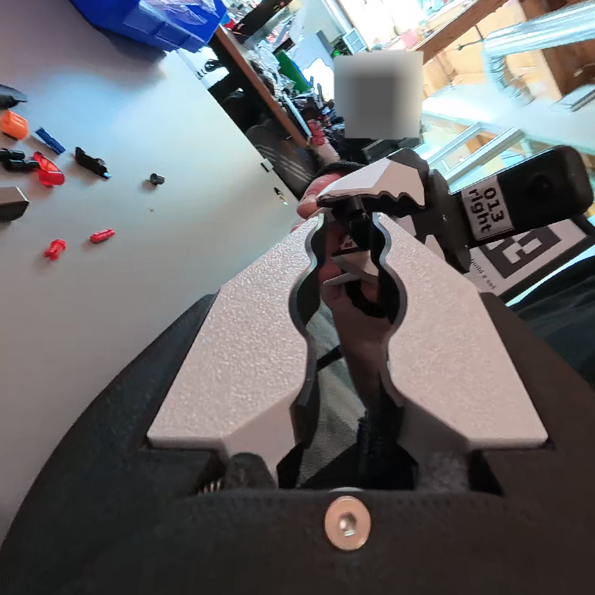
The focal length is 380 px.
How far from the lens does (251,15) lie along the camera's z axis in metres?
1.570

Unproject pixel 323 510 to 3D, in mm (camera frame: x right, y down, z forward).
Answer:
(4, 28, 54)

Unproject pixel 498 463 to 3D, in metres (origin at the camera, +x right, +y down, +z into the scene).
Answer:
(0.032, 0.025, 0.059)

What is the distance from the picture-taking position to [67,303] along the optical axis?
188 mm

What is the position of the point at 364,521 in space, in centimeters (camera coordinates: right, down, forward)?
(1.0, 2.9, 5.3)

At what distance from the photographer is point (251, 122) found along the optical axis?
2409 mm

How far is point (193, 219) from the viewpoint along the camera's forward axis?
323mm

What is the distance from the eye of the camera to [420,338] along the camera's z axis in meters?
0.080

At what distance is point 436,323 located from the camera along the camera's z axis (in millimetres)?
83

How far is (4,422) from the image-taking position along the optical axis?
145 millimetres

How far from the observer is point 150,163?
1.044 ft

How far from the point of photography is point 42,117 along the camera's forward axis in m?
0.243
